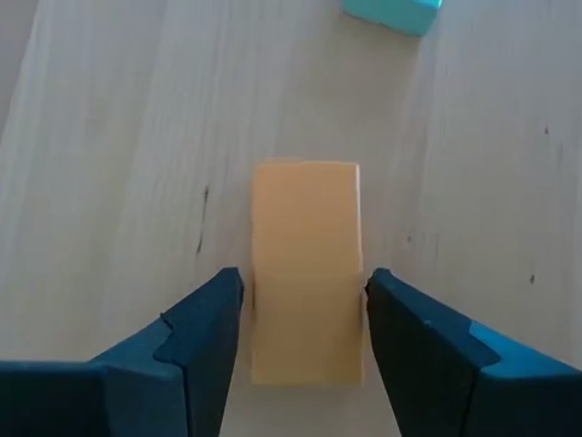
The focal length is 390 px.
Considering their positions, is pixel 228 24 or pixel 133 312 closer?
pixel 133 312

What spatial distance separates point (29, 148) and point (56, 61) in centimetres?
3.4

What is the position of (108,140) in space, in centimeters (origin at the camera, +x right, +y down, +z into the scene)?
(-6.3, -2.7, 13.1)

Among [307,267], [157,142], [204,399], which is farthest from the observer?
[157,142]

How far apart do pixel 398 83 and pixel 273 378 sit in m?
0.103

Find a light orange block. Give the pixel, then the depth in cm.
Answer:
(307, 262), 10.8 cm

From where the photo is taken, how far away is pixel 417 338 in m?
0.077

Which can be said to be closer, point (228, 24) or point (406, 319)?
point (406, 319)

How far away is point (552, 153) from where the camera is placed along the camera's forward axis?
0.132 meters

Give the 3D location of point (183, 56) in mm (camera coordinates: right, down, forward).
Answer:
(-38, -57, 137)

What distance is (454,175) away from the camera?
0.130 meters

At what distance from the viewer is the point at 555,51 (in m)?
0.139

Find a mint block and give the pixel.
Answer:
(394, 12)

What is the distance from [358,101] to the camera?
0.442 ft

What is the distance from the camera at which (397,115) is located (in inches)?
5.27

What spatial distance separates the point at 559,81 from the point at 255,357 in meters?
0.134

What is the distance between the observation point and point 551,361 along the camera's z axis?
0.210ft

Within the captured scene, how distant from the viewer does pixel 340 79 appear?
0.136 m

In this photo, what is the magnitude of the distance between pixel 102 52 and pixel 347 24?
8.8 centimetres
